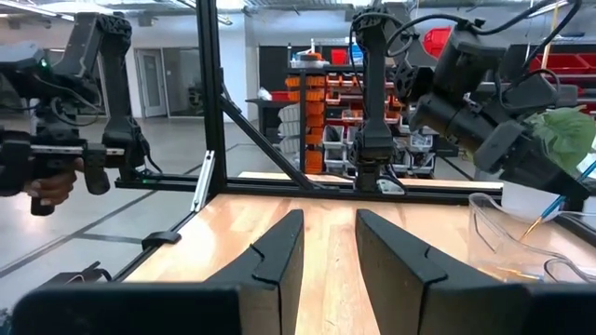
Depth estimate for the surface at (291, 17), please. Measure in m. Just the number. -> 5.04
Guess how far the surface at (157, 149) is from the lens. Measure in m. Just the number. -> 4.07
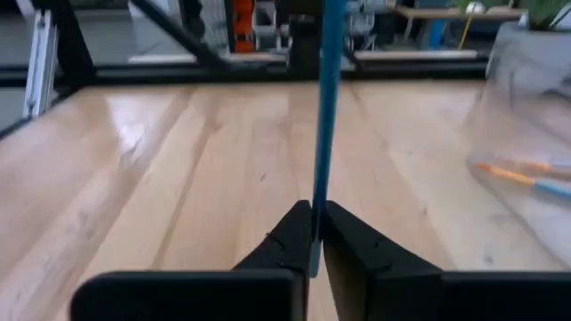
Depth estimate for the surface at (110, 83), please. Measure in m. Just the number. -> 0.47
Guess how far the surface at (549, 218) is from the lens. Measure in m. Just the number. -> 0.21
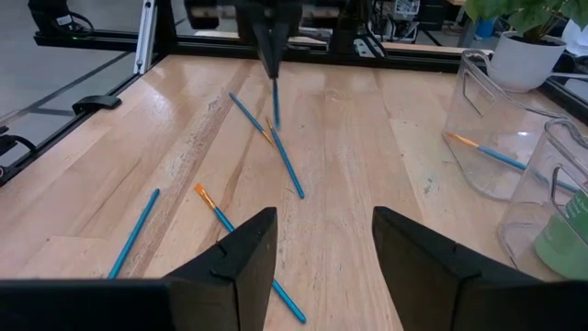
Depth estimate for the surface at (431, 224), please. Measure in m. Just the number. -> 0.28
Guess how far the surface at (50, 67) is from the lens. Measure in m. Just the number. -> 2.72
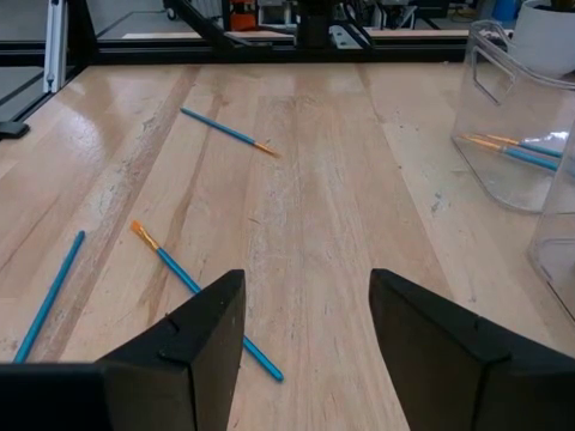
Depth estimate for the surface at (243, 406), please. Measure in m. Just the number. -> 0.19
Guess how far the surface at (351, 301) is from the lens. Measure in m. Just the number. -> 0.25
